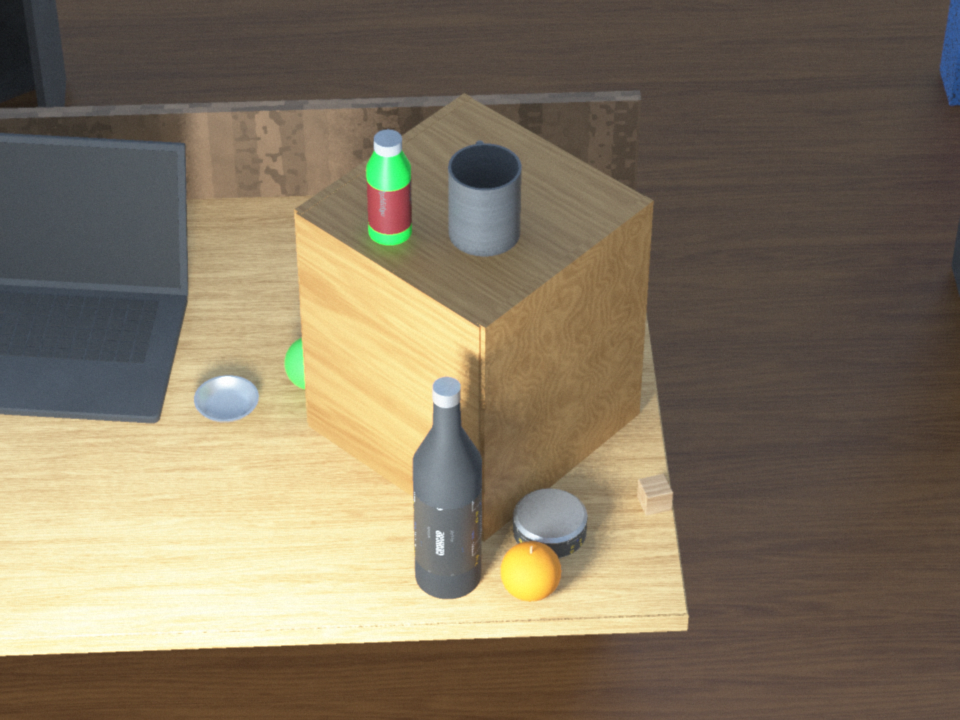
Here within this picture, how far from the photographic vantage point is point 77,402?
3.153 m

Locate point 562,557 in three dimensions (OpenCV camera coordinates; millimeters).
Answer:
(94, 226, 2987)

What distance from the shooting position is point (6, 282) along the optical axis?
3303mm

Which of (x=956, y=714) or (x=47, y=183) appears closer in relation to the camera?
(x=47, y=183)

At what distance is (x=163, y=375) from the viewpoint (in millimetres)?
3187

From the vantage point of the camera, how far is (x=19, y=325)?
324.9 centimetres

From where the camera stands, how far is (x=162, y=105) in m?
3.354

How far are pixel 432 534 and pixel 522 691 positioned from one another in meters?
1.083

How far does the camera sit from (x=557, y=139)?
3.403 meters

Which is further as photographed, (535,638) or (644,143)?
(644,143)

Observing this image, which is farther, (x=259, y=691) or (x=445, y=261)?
(x=259, y=691)

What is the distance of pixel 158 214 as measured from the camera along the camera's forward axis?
10.650ft

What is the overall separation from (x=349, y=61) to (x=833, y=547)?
1.486 metres

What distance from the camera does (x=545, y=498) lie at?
3.011m

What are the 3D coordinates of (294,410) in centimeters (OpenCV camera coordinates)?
(-22.5, 6.1, 316.2)

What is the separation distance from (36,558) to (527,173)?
714mm

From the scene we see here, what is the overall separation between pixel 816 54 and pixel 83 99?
1405 millimetres

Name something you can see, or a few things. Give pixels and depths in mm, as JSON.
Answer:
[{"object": "bottle", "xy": [447, 501], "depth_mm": 2833}, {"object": "cube", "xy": [654, 494], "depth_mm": 3021}]
